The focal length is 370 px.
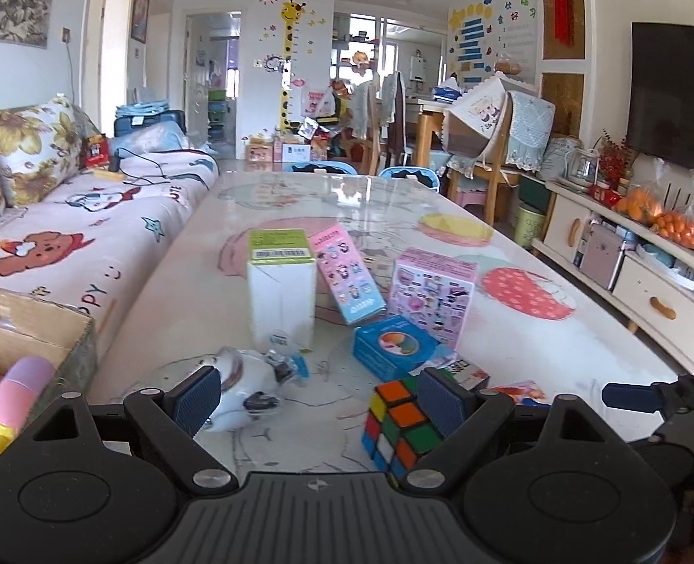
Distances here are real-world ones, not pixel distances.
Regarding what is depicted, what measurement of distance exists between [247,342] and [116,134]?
5.791 ft

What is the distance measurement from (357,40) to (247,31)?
1535 mm

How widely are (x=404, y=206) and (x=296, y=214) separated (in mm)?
230

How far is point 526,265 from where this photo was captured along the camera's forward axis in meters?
0.486

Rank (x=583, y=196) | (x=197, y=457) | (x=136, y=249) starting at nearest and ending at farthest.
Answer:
(x=197, y=457) < (x=136, y=249) < (x=583, y=196)

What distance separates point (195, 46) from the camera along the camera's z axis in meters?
3.340

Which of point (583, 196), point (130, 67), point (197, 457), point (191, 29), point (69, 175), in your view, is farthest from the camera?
point (191, 29)

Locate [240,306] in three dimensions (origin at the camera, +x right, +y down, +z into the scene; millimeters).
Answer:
(-97, 22, 324)

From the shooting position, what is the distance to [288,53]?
3.355 meters

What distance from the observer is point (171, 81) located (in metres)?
3.129

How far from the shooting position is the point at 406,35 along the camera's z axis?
13.941ft

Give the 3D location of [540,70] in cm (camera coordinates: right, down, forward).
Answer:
(119.2, -126.3, 170.5)

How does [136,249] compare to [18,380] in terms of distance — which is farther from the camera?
[136,249]

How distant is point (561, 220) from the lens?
1450 millimetres

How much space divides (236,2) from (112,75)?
1.850 meters

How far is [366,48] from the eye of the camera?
4088 mm

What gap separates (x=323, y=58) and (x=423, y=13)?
1.609 metres

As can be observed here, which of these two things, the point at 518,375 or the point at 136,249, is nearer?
the point at 518,375

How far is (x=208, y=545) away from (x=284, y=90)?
4.127 metres

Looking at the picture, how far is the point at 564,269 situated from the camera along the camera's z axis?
59.12 inches

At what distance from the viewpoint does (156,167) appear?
51.02 inches

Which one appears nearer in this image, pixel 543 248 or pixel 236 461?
pixel 236 461

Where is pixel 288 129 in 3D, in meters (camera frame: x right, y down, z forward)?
(-0.626, -1.672, 3.729)
